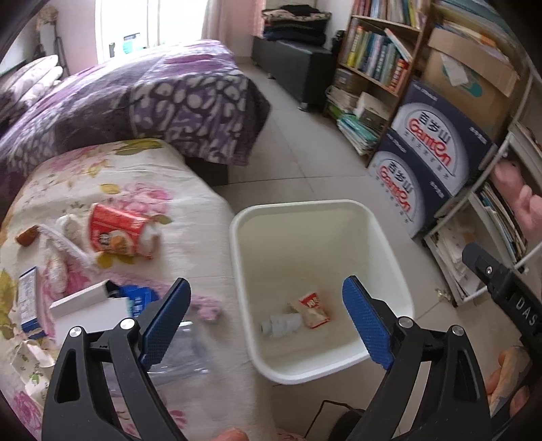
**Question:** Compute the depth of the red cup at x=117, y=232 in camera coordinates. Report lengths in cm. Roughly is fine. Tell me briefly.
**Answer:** 19 cm, roughly.

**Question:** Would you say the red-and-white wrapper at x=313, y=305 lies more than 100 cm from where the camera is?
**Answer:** Nope.

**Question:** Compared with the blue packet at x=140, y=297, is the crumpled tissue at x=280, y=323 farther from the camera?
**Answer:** Yep.

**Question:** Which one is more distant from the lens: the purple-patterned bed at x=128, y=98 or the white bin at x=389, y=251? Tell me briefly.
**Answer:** The purple-patterned bed is further.

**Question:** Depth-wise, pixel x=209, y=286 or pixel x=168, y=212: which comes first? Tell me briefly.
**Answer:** The closer one is pixel x=209, y=286.

